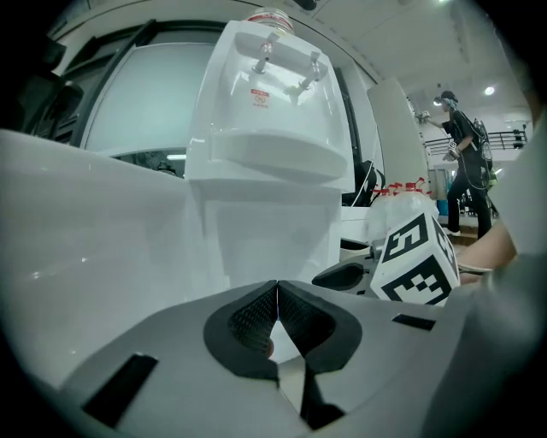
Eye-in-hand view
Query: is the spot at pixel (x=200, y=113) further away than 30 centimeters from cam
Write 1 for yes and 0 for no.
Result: 0
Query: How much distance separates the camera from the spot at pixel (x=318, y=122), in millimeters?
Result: Approx. 226 millimeters.
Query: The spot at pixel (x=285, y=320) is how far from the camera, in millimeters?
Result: Approx. 85 millimeters.
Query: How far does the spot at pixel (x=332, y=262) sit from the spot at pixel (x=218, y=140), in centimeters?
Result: Approx. 32.0 centimeters.
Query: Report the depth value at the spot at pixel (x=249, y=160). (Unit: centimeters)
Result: Approx. 14.4 centimeters.
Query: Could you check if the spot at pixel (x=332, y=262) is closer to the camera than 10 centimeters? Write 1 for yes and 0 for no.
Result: 0
